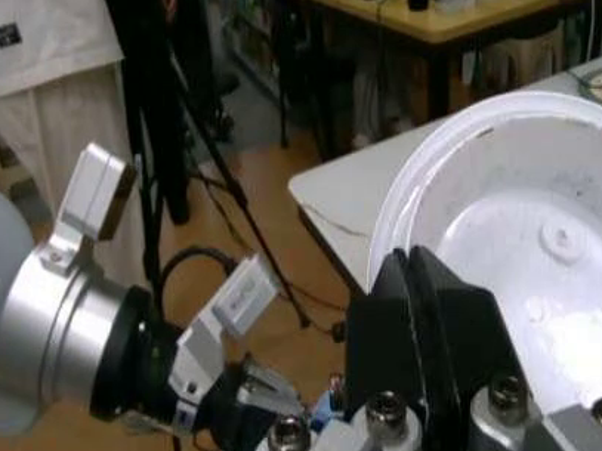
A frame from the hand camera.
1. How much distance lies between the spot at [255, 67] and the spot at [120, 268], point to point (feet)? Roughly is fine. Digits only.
9
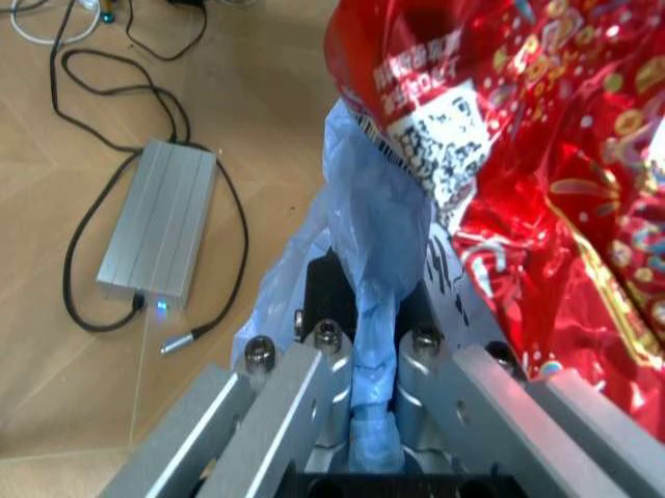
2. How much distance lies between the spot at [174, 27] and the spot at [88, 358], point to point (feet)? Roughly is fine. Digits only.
2
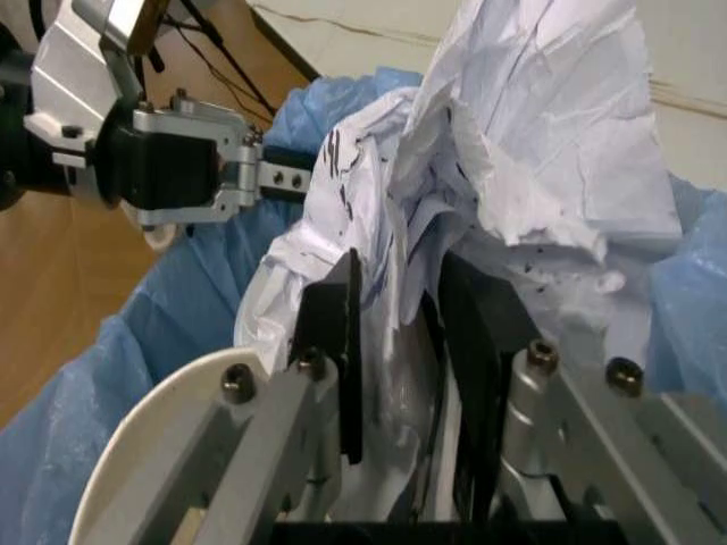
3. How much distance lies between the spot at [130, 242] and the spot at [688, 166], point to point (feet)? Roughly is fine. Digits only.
5
